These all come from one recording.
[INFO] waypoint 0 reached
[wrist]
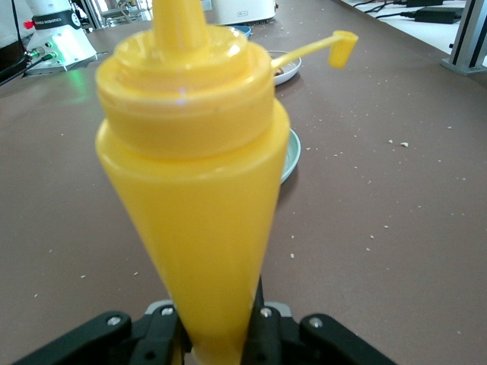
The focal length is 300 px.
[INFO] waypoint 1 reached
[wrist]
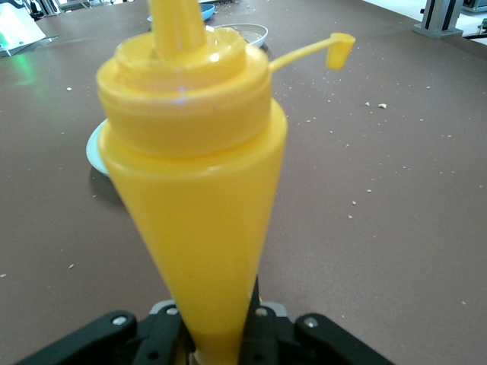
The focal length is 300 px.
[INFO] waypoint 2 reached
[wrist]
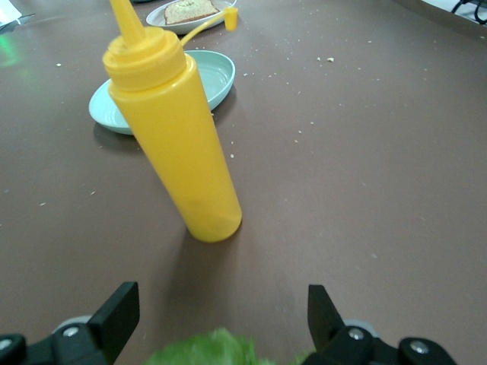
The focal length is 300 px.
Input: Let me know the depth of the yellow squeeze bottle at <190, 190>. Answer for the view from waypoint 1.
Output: Roughly 6 cm.
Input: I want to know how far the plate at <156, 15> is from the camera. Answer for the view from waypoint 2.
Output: Roughly 65 cm.
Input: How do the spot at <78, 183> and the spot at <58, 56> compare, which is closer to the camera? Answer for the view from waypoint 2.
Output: The spot at <78, 183>.
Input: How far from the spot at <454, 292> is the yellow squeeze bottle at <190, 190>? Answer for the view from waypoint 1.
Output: Roughly 18 cm.
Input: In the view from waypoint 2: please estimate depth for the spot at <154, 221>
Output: Roughly 26 cm.
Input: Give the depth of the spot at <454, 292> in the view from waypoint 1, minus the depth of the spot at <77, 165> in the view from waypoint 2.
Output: -17 cm.
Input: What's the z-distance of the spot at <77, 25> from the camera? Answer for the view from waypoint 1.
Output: Roughly 107 cm.
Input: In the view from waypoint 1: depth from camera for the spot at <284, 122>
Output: Roughly 7 cm.
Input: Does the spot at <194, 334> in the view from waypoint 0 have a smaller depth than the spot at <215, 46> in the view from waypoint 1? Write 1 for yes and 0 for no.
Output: 0
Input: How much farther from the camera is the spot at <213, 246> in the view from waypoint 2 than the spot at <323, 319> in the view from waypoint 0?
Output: 13 cm.
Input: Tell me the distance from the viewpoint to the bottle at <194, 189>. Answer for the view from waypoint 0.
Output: Roughly 6 cm.
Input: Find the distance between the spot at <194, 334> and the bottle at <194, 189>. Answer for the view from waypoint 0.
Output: Roughly 8 cm.
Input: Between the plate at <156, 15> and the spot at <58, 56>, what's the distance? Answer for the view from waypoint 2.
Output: Roughly 23 cm.
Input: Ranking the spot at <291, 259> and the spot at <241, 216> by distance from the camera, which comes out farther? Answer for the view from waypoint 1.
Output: The spot at <291, 259>.
